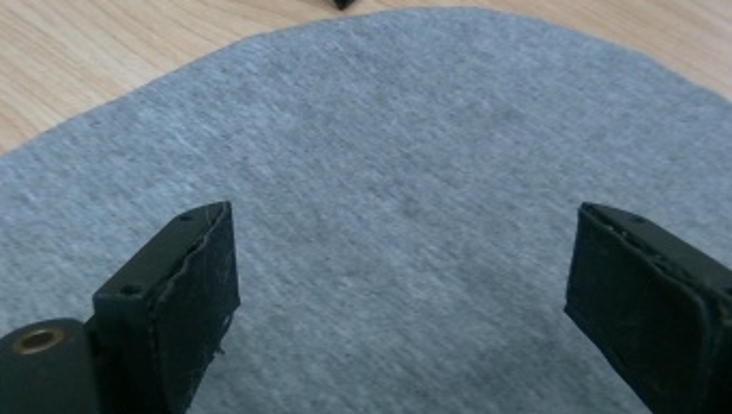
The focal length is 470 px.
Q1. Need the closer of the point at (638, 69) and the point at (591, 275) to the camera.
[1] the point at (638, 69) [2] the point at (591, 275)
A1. [2]

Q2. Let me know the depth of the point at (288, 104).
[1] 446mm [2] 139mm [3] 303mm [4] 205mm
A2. [2]

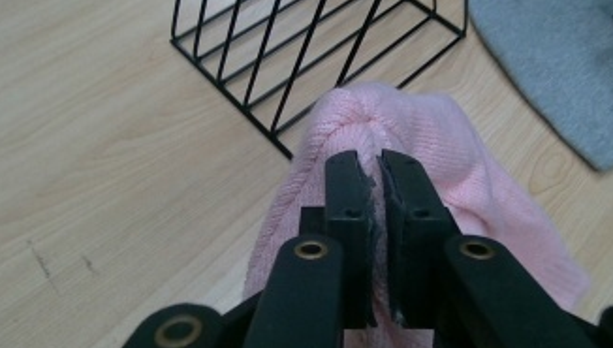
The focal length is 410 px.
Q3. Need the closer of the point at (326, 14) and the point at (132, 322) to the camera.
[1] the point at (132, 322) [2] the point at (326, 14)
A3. [1]

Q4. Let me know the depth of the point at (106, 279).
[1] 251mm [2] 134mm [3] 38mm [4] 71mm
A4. [1]

